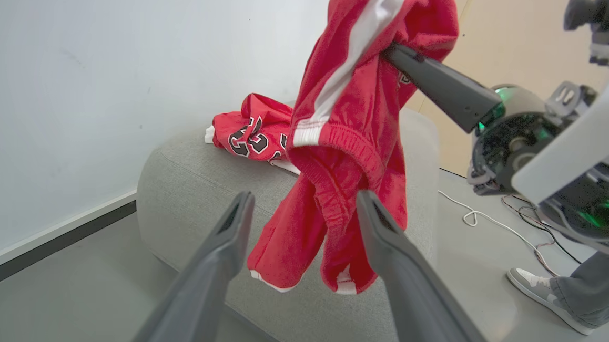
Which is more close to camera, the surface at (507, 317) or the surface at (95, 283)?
the surface at (95, 283)

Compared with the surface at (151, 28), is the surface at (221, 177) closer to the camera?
yes

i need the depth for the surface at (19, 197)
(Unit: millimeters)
approx. 468 millimetres

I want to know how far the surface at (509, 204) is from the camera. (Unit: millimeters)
approx. 1410 millimetres

